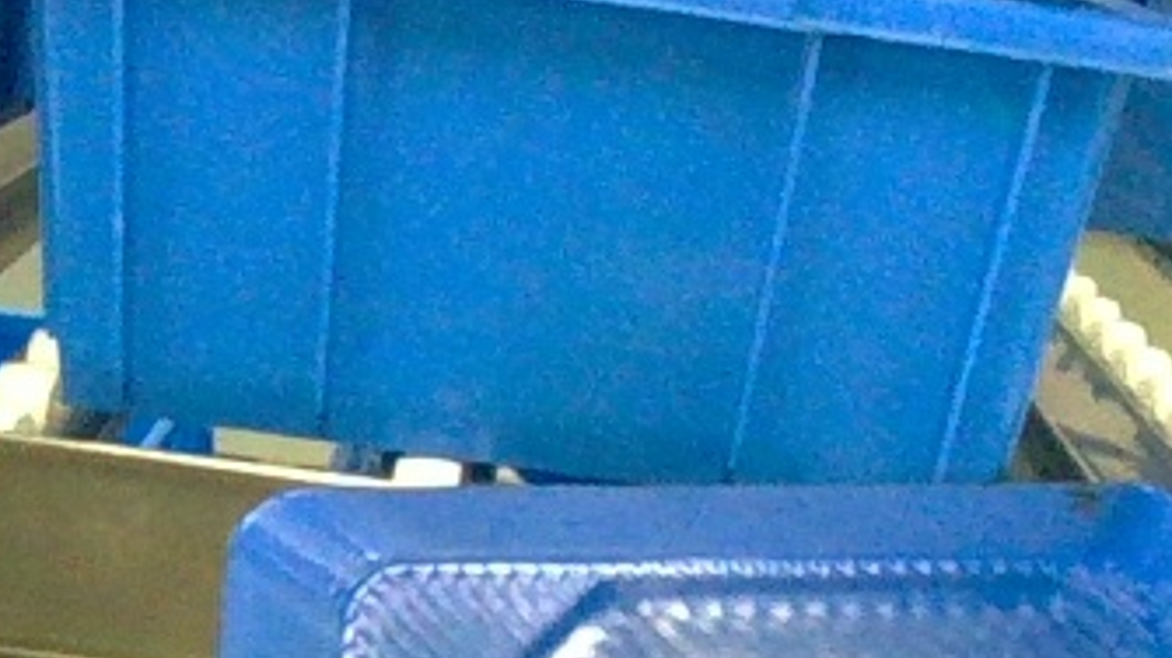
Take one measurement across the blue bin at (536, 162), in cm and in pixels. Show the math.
Real size ≈ 30.8 cm
Edge pixels: (43, 116), (1081, 213)
Size in pixels = √((1081 - 43)² + (213 - 116)²) = 1043 px
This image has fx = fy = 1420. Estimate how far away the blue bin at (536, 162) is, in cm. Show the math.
Distance = focal length × real size / size in pixels = 1420 × 30.8 / 1043 = 41.9 cm
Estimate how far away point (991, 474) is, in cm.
45.4
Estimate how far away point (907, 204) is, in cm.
41.5
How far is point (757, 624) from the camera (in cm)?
7.0
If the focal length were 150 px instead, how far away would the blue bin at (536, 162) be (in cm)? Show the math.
Distance = focal length × real size / size in pixels = 150 × 30.8 / 1043 = 4.4 cm
